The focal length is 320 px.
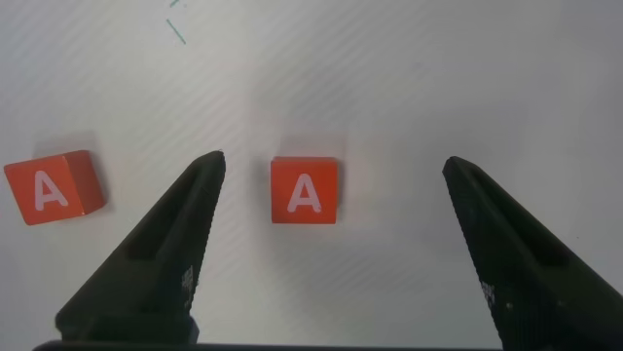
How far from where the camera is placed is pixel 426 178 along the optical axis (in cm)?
15.1

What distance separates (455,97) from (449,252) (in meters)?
0.076

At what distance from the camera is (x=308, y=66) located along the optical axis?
0.141 metres

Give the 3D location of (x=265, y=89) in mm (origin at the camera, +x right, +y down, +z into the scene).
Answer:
(-20, -41, 143)

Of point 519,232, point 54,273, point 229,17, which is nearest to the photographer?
point 519,232

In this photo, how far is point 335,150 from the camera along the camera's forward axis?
0.488 ft

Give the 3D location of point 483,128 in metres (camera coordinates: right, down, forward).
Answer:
(0.081, -0.024, 0.146)

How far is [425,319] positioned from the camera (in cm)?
16.7

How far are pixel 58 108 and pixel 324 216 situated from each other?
0.132m

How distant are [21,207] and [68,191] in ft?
0.081

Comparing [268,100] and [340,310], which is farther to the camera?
[340,310]

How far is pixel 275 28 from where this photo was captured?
0.450ft

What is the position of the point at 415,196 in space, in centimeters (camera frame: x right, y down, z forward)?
(5.2, 0.8, 15.3)

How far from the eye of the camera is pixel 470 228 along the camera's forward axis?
107 millimetres

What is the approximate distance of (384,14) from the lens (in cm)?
13.6

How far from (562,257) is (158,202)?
114mm

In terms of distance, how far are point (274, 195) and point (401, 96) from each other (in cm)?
7.3

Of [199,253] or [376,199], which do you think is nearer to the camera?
[199,253]

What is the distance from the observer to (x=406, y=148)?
14.8 cm

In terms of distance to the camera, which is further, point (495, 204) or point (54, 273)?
point (54, 273)

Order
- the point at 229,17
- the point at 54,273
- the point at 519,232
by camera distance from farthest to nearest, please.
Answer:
the point at 54,273, the point at 229,17, the point at 519,232

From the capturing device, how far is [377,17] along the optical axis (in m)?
0.136

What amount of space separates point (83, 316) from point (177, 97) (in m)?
0.102
